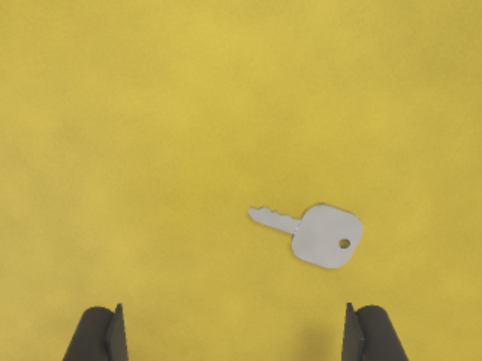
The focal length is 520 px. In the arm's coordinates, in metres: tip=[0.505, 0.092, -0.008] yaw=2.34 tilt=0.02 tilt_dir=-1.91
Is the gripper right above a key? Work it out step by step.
Key: at (316, 232)
Where the gripper would land: (234, 262)
Error right in the image: about 0.029 m
Error up in the image: about 0.014 m
Image right, in the arm's axes = (cos(yaw), sin(yaw)) = (cos(2.34), sin(2.34)) = (-0.696, 0.718)
Image up, in the arm's axes = (-sin(yaw), cos(yaw)) = (-0.718, -0.696)
Move = error right * image right + error up * image up = 0.029 * (-0.696, 0.718) + 0.014 * (-0.718, -0.696) = (-0.030, 0.011) m
Target = tip + move = (0.505, 0.092) + (-0.030, 0.011) = (0.475, 0.103) m
Length of the move = sqrt((-0.030)^2 + 0.011^2) = 0.032 m
Lined up (within 0.02 m)? 0.032 >= 0.02, so no
